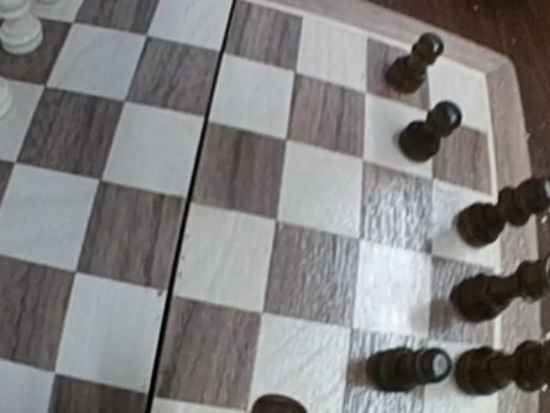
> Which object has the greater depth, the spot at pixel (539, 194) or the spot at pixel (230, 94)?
spot at pixel (230, 94)
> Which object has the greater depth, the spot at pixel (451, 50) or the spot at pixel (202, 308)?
spot at pixel (451, 50)
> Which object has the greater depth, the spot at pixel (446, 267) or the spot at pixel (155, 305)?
spot at pixel (446, 267)
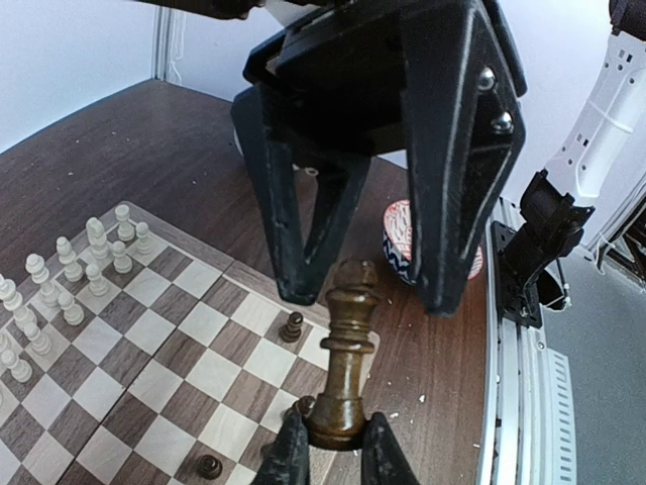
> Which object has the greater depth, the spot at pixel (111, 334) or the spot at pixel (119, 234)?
spot at pixel (119, 234)
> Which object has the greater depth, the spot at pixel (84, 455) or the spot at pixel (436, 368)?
spot at pixel (436, 368)
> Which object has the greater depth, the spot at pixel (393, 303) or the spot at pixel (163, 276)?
spot at pixel (393, 303)
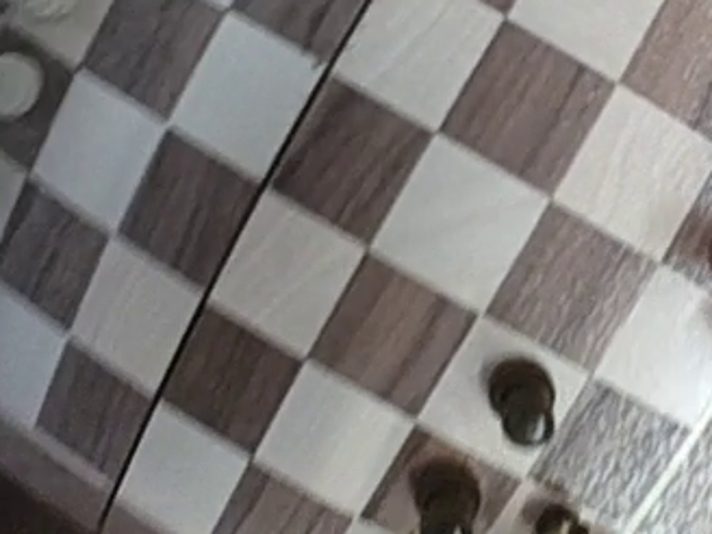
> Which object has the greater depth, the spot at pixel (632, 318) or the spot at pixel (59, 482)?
spot at pixel (59, 482)
